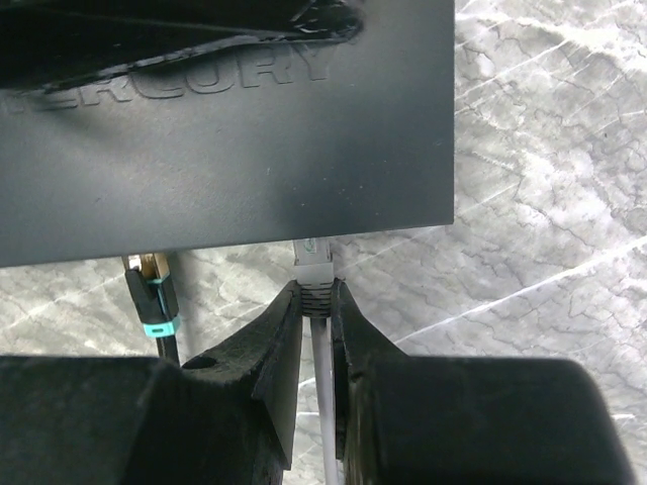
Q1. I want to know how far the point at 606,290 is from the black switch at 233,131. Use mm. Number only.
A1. 152

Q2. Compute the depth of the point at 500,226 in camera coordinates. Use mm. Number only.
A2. 147

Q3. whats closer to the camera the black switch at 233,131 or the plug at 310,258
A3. black switch

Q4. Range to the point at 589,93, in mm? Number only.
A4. 131

